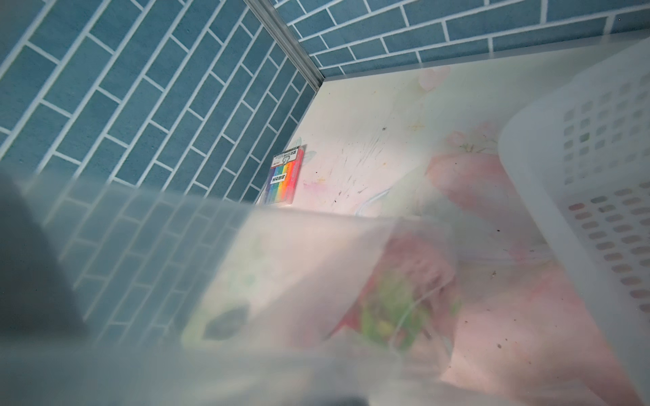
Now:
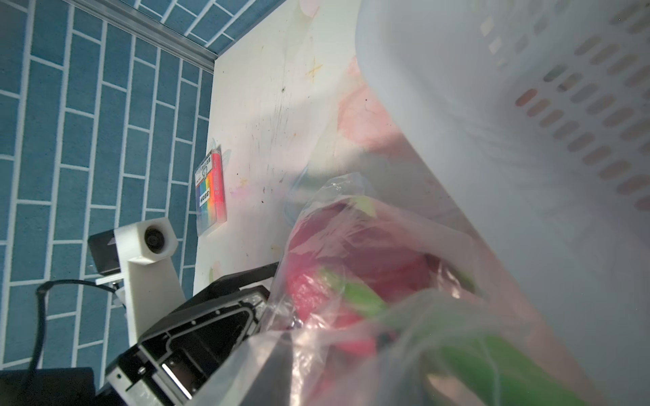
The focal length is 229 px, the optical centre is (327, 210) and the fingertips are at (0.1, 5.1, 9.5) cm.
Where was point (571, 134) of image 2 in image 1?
[600, 239]
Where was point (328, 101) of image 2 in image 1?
[423, 152]
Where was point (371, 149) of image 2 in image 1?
[449, 197]
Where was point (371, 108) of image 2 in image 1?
[458, 170]
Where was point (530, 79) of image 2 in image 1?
[582, 197]
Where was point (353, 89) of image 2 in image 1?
[447, 153]
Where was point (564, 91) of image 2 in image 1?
[601, 212]
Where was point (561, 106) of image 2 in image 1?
[598, 220]
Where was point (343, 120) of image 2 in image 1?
[431, 170]
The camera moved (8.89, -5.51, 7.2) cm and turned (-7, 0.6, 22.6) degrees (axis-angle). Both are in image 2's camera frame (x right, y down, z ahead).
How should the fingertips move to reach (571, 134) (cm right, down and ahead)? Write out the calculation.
Match in image 1: (600, 239)
Lens distortion: small, but non-square pixels can throw off triangulation
Estimated depth: about 13.0 cm
Right of the camera: about 13.9 cm
Down from the camera: about -4.1 cm
Offset = (right, down, depth) - fingertips = (13.9, -4.1, 13.0) - (0.1, 5.1, 9.5) = (13.8, -9.2, 3.5) cm
Between the fingers? no
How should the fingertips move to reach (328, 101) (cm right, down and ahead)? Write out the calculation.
Match in image 1: (423, 152)
Lens distortion: small
Without the rotation = (423, 152) rotated by (7, -0.6, -22.6) degrees = (388, 88)
Parallax in x = 388 - 328 = 60 px
Pixels from centre = 388 - 327 = 61 px
Depth = (focal length * move right - pixels from centre * move ahead) / parallax = (229 * 8.89 - 61 * 7.2) / 60 = (2035.81 - 439.2) / 60 = 1596.61 / 60 = 26.6 cm
Right of the camera: about 0.1 cm
Down from the camera: about -11.8 cm
Offset = (right, down, depth) - fingertips = (0.1, -11.8, 26.6) - (0.1, 5.1, 9.5) = (0.0, -16.9, 17.1) cm
Between the fingers? no
